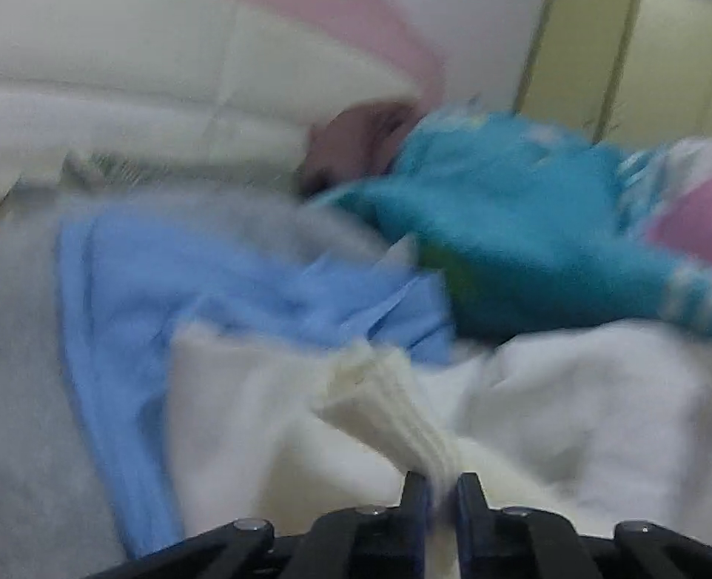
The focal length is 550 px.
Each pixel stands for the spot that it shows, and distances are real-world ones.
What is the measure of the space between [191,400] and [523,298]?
0.235 metres

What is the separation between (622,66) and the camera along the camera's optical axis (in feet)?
5.977

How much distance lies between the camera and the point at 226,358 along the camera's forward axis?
7.63 inches

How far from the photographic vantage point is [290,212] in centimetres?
35.1

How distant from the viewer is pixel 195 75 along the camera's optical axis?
2.660 feet

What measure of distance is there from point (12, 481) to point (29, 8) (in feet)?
2.197

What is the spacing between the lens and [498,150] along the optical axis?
693mm

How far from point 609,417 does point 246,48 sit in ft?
2.794

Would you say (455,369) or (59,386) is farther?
(455,369)

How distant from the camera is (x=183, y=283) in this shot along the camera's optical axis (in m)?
0.228

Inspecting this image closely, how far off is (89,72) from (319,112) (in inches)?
20.23

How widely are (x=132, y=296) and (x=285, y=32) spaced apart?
0.870m

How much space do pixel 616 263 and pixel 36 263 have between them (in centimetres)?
32.1

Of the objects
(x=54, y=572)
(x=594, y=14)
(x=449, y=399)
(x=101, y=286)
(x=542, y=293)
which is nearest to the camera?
(x=54, y=572)

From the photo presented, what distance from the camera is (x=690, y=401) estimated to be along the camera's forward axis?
245mm

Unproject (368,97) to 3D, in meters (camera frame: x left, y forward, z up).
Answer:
(-0.017, 1.189, 0.431)

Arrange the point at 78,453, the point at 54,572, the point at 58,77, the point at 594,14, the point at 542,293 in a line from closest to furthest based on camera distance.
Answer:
the point at 54,572, the point at 78,453, the point at 542,293, the point at 58,77, the point at 594,14

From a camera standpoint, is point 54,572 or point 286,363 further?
point 286,363

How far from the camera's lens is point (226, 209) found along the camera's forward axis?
308 millimetres

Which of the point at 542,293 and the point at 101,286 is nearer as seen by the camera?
the point at 101,286

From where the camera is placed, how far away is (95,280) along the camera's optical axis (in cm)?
20.1

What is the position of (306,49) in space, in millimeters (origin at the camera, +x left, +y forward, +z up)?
(106, 999, 463)

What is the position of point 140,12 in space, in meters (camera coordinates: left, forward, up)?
(0.325, 0.693, 0.408)
